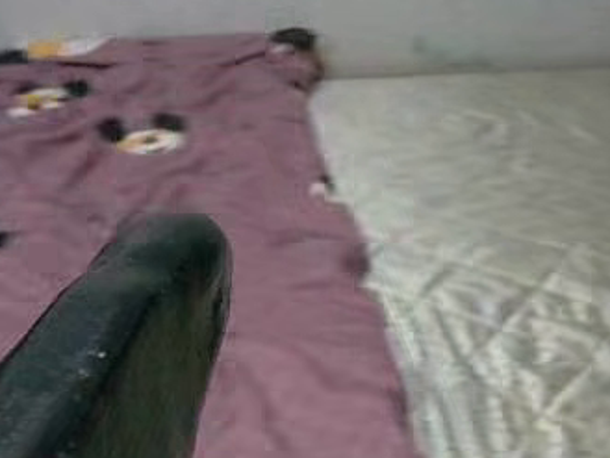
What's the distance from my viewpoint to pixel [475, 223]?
Around 92.1 cm
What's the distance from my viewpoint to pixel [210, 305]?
Around 9.6 cm
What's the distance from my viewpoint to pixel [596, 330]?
Around 71.7 cm
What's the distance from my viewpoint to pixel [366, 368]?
Around 65.3 cm
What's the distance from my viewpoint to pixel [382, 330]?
Around 72.7 cm
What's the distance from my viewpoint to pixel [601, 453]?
Around 58.2 cm
